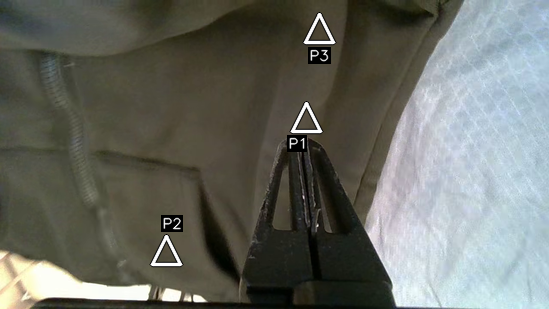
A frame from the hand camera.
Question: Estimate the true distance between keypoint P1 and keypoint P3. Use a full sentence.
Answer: In the real scene, keypoint P1 and keypoint P3 are separated by 4.8 centimetres, point to point.

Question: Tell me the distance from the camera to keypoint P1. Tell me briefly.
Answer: Keypoint P1 sits 16.2 centimetres from the camera.

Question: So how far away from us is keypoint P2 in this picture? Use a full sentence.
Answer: Relative to the camera, keypoint P2 sits at a depth of 22.7 centimetres.

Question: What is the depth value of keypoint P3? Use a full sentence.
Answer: Along the camera's viewing axis, keypoint P3 is 13.9 centimetres out.

